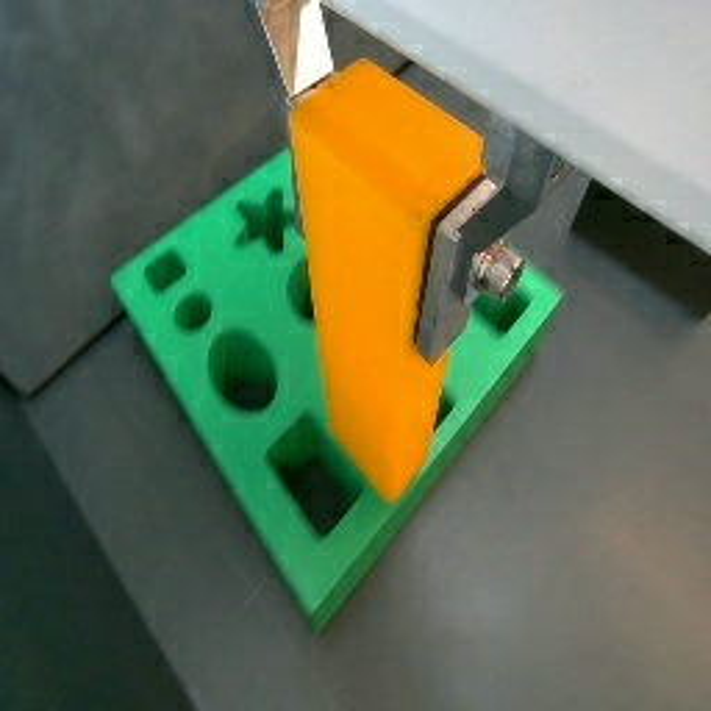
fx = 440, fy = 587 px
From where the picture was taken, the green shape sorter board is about 30.2 centimeters away.
